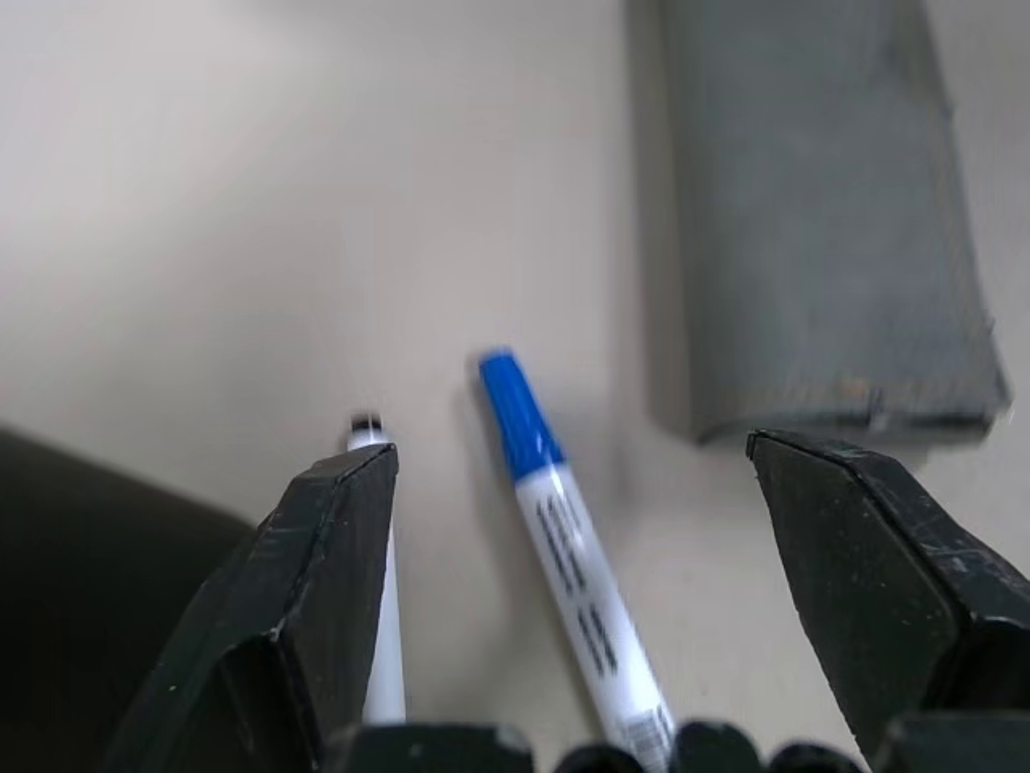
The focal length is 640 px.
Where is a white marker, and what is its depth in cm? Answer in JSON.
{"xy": [599, 627], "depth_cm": 13.5}
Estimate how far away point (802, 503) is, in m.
0.09
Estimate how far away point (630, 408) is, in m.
0.15
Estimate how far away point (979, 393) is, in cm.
13.0
